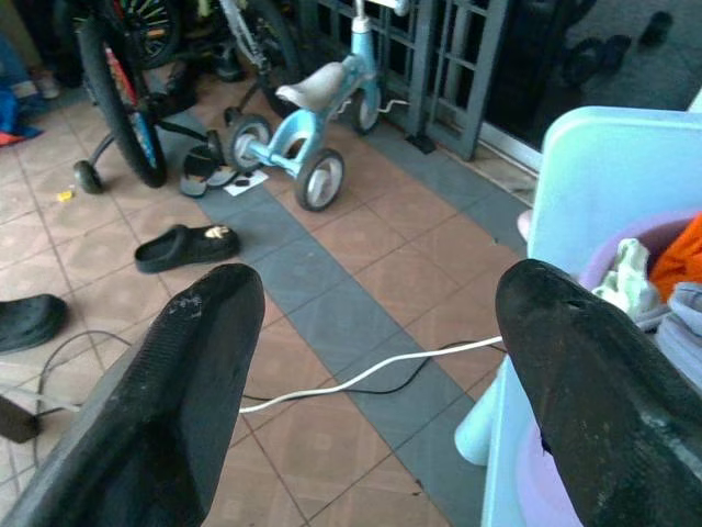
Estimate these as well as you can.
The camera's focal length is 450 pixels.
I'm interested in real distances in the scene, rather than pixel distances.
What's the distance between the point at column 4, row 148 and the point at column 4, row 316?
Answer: 74.1 cm
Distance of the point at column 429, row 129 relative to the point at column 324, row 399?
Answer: 87.9 cm
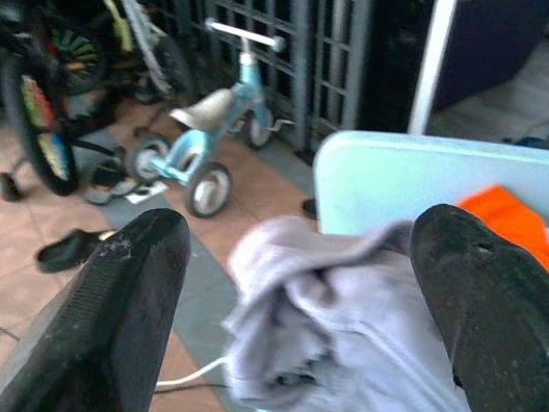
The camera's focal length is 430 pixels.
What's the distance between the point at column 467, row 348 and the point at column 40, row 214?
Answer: 142.2 cm
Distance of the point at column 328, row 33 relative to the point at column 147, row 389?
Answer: 126.0 cm
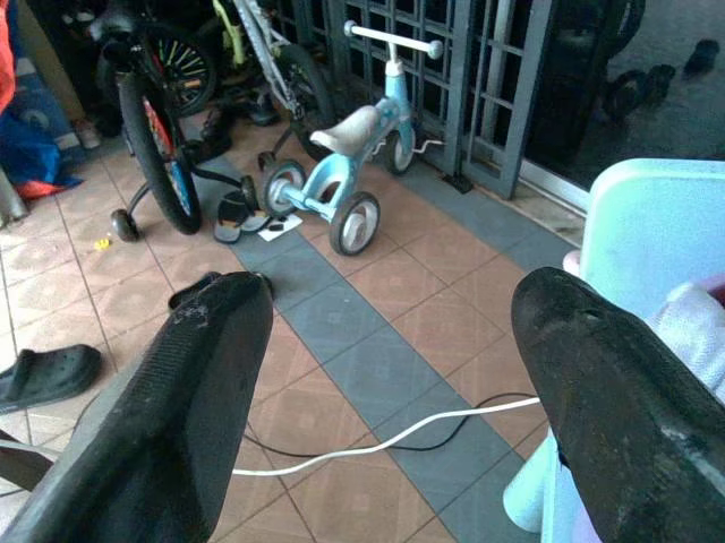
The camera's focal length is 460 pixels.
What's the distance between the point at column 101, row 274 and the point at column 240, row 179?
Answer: 45.5 cm
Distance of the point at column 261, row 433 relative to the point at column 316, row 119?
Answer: 95.7 cm
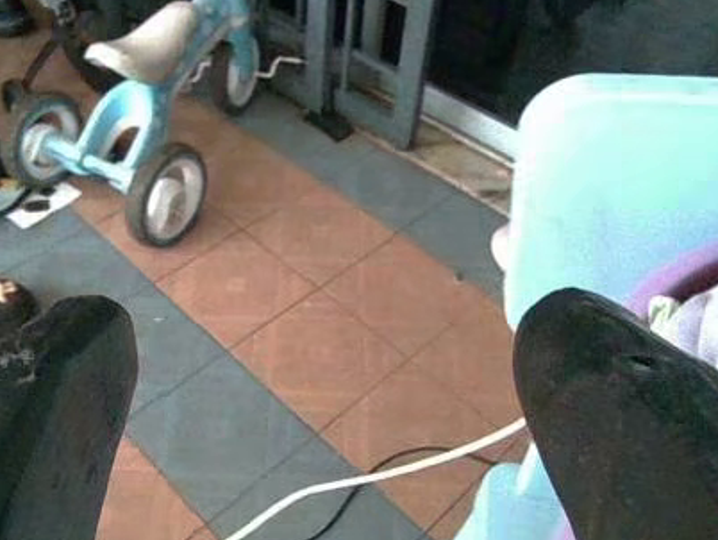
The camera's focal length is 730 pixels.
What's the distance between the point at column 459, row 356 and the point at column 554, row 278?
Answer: 63.4 cm
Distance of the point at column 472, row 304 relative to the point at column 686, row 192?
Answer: 73.4 cm
